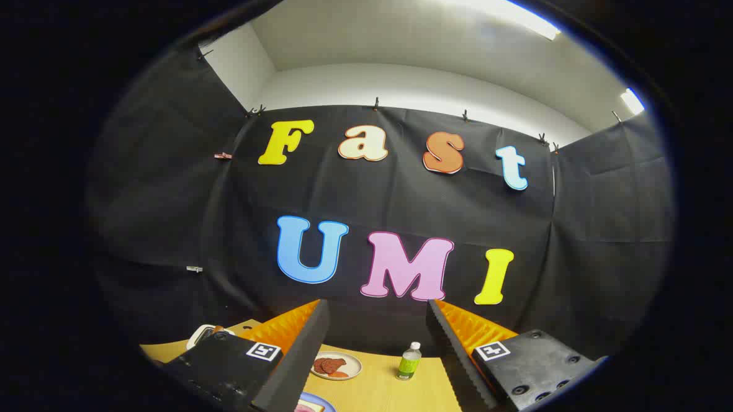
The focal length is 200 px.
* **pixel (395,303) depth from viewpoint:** 71.5cm.
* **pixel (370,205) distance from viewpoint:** 82.9cm.
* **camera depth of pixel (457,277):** 70.6cm.
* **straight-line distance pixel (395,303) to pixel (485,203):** 61.0cm.
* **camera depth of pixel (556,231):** 66.2cm.
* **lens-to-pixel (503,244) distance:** 70.9cm.
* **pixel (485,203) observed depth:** 76.6cm.
